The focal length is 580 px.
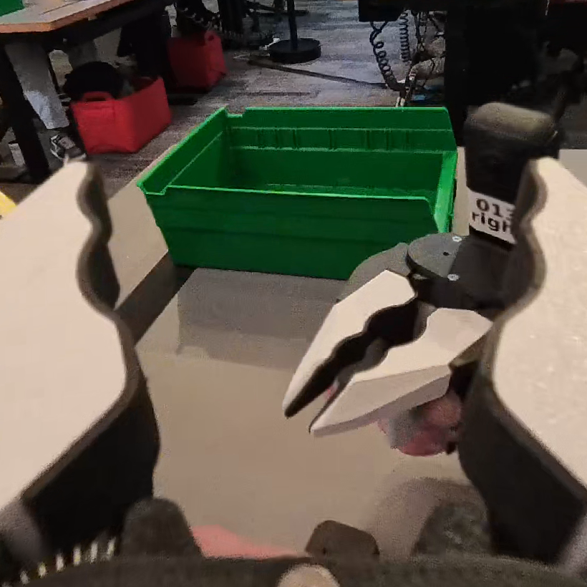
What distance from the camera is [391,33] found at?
4.081m

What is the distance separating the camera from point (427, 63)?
3.245 m

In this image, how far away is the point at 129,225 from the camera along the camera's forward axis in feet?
2.292

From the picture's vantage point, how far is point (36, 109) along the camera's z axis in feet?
8.724

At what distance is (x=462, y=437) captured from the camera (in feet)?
0.261

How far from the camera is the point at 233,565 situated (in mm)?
57

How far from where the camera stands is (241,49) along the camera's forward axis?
419.4cm

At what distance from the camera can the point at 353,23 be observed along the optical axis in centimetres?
454.9

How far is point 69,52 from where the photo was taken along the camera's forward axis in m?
2.811
